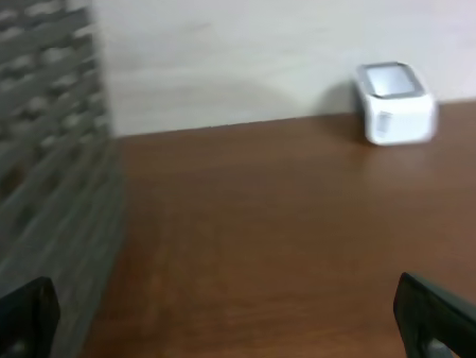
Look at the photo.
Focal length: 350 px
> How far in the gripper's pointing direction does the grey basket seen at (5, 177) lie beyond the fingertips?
Looks like 0.082 m.
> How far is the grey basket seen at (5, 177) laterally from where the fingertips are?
Maybe 0.112 m left.
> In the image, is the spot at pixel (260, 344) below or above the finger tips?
In the image, the spot at pixel (260, 344) is below the finger tips.
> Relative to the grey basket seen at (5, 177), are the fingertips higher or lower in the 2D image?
In the 2D image, the fingertips appear lower than the grey basket seen at (5, 177).
